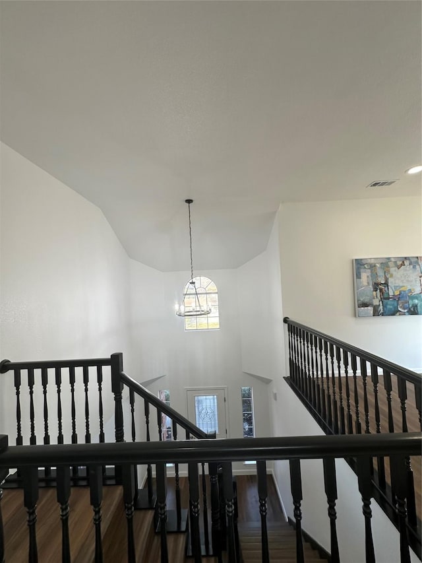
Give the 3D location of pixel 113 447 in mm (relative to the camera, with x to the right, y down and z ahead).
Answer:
(-361, 617, 1059)

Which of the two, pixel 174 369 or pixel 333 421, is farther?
pixel 174 369

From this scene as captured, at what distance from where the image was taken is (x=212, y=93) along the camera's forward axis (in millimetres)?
2070

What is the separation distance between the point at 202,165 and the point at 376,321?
3.40 meters

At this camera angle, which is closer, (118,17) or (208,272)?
(118,17)

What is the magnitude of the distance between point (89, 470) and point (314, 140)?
3015mm

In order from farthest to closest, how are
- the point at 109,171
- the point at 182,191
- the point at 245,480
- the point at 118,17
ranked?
the point at 245,480 → the point at 182,191 → the point at 109,171 → the point at 118,17

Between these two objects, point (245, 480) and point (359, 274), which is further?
point (245, 480)

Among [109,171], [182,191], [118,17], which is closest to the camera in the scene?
[118,17]

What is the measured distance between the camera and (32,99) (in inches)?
80.6

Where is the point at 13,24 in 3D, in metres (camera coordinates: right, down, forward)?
(-1.06, -1.37, 1.52)

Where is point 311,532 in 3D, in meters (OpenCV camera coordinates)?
(1.19, 2.96, 3.36)

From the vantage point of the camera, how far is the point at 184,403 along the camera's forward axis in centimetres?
658

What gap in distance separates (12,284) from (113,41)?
195 cm

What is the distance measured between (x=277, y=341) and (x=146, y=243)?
309 centimetres

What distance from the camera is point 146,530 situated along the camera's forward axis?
2131 millimetres

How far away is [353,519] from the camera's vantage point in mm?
2260

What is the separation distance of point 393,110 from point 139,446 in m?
2.97

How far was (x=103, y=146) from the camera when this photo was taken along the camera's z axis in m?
2.69

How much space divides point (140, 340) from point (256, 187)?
416cm

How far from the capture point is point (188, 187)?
148 inches

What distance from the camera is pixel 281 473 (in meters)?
5.23

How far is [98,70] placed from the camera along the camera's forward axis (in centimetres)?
183
